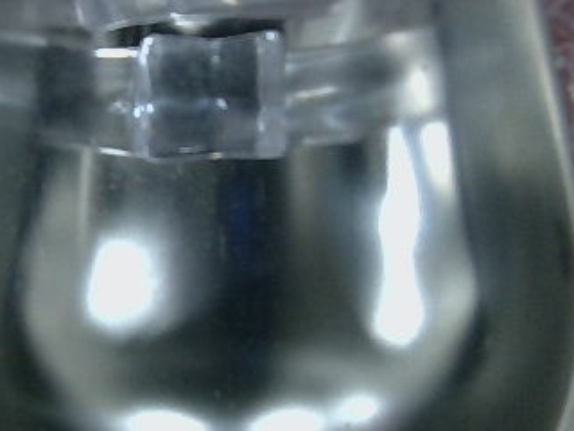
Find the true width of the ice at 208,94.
2.3 centimeters

